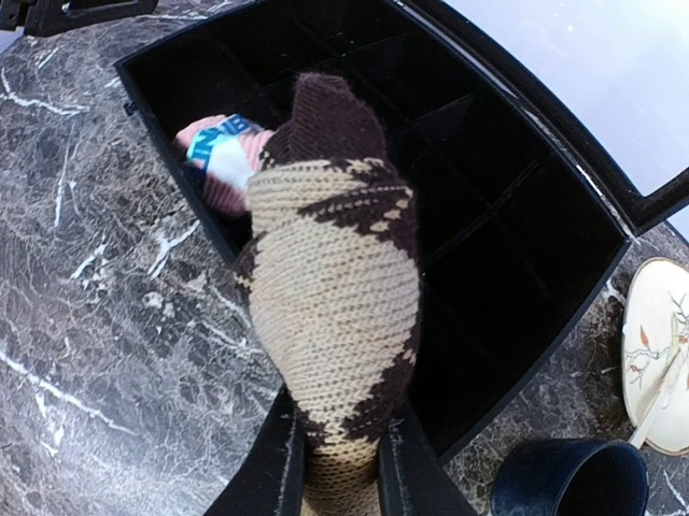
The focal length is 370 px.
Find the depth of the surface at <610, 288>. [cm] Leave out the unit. 28.7
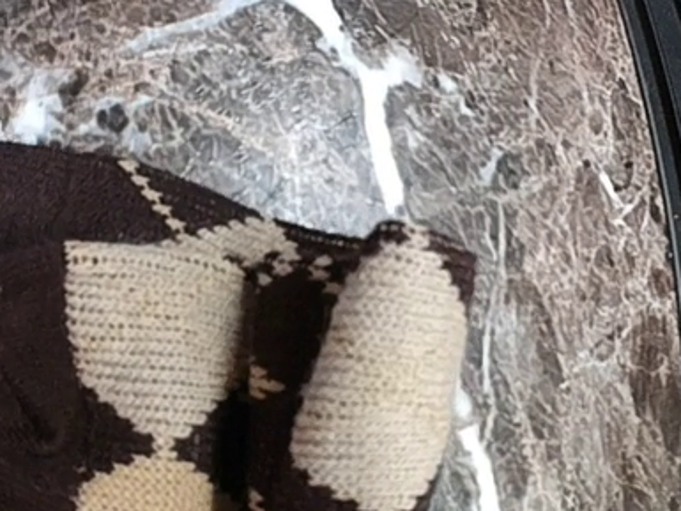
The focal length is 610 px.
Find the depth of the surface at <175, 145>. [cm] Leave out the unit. 10.8
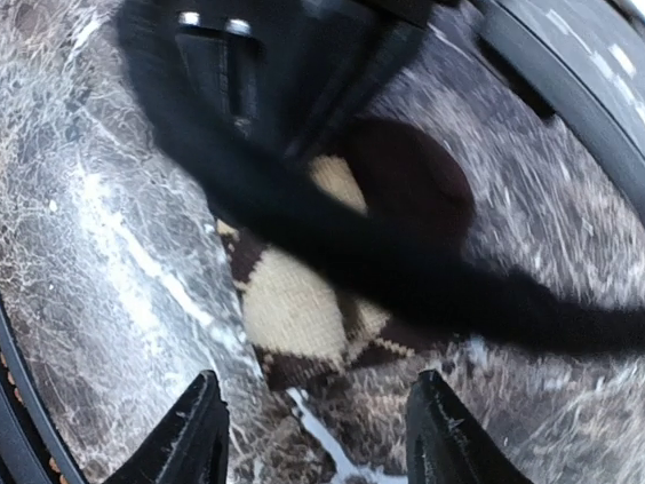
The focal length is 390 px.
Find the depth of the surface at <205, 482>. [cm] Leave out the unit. 6.5
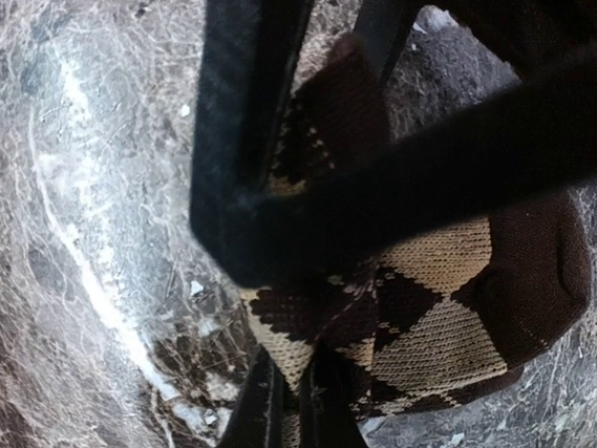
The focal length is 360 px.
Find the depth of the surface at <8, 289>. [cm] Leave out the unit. 8.1
